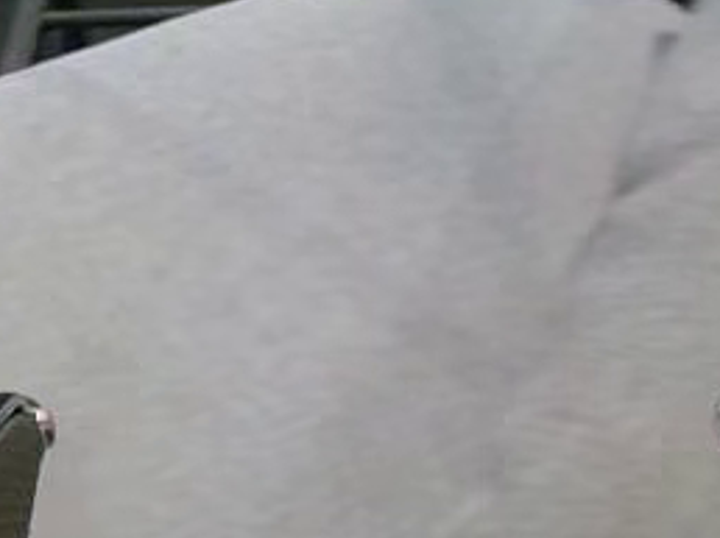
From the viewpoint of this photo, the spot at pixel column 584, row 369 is 0.28 meters away.
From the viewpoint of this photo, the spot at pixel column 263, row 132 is 0.52 meters away.
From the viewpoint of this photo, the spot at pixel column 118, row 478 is 0.39 meters away.
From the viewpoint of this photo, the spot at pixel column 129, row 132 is 0.52 meters away.
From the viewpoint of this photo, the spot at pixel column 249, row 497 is 0.38 meters away.
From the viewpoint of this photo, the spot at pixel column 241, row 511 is 0.38 meters away.
